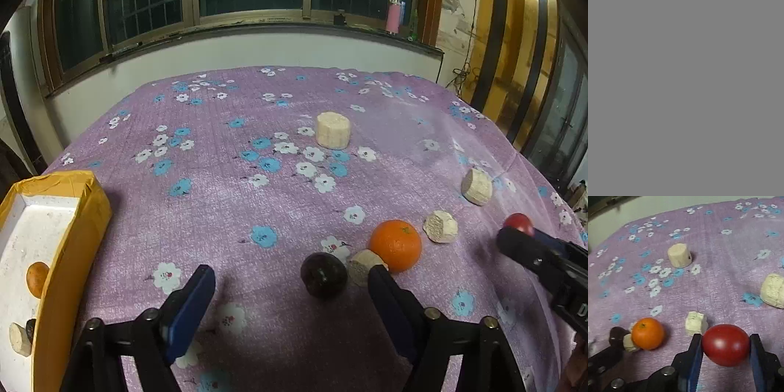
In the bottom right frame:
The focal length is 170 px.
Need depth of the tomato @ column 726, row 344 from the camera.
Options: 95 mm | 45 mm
95 mm
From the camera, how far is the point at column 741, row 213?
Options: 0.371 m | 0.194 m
0.371 m
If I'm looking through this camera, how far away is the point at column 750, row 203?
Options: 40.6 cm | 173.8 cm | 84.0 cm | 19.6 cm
40.6 cm
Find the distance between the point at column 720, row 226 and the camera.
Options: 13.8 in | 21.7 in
13.8 in
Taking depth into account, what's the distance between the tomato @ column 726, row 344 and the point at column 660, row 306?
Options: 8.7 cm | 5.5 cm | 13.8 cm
13.8 cm
